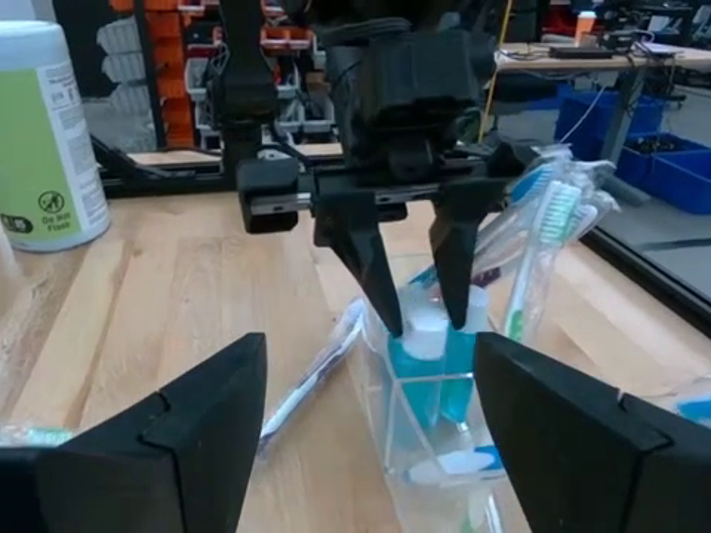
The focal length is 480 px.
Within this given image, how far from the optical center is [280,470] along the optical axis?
28.3 centimetres

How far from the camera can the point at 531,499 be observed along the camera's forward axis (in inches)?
3.33

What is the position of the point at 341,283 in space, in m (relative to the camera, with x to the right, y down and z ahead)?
(-0.014, 0.016, 0.460)

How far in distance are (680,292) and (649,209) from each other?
2584 millimetres

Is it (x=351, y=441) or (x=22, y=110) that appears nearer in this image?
(x=351, y=441)

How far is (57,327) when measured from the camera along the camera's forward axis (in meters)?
0.384

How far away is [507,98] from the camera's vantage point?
265.5 cm

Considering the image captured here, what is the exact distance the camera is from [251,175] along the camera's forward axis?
240mm

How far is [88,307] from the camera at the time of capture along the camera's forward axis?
409mm

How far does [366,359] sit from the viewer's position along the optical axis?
35.6cm

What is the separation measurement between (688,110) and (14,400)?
5.006 m

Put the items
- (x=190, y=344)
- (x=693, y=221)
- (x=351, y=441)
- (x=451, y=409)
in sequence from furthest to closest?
(x=693, y=221), (x=190, y=344), (x=351, y=441), (x=451, y=409)

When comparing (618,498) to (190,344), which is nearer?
(618,498)

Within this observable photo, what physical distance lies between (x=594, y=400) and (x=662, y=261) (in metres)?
2.482

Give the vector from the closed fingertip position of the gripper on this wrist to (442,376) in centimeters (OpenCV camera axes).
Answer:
(4.3, 4.0, 15.0)

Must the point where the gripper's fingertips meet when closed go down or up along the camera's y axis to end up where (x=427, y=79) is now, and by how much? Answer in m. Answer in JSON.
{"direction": "up", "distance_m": 0.102}

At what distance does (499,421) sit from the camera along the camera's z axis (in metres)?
0.095

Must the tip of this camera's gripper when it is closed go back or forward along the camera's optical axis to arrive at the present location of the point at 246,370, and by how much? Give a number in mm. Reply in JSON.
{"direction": "back", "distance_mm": 26}

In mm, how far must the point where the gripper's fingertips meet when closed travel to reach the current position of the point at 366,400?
236

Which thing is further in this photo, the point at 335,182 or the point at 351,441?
the point at 351,441

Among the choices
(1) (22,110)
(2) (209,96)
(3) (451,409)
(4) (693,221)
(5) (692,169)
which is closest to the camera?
(3) (451,409)

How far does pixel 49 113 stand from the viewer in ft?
1.374

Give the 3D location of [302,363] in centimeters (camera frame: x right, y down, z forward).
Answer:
(-4.1, 7.4, 36.3)

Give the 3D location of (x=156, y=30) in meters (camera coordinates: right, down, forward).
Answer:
(-0.977, -1.157, 2.276)

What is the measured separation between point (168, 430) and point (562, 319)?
16.47 inches

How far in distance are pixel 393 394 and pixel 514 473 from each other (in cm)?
17.3
